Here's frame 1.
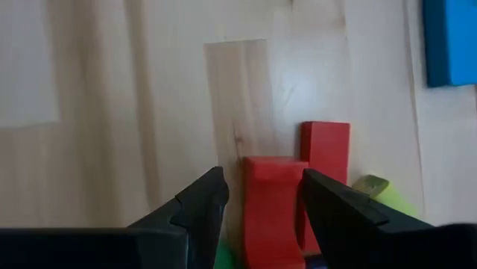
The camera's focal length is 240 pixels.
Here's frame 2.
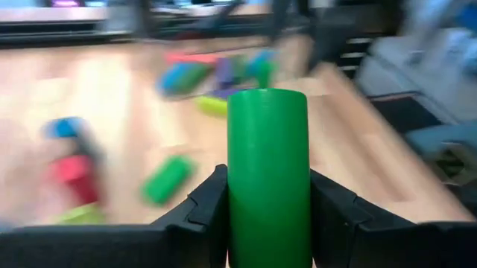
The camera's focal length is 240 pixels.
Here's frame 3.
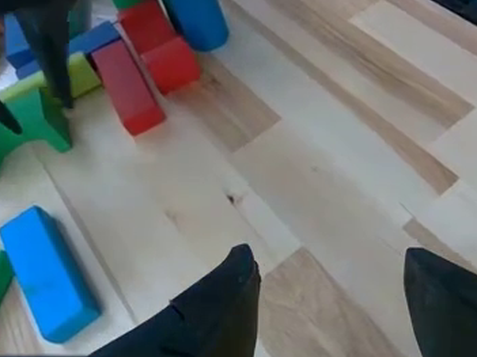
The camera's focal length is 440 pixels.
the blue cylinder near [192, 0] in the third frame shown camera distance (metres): 0.287
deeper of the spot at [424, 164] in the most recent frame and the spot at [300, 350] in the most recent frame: spot at [424, 164] in the most recent frame
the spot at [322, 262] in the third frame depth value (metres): 0.216
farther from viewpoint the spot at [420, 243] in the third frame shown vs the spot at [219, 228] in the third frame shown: spot at [219, 228] in the third frame shown
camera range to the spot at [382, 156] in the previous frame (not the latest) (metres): 0.343
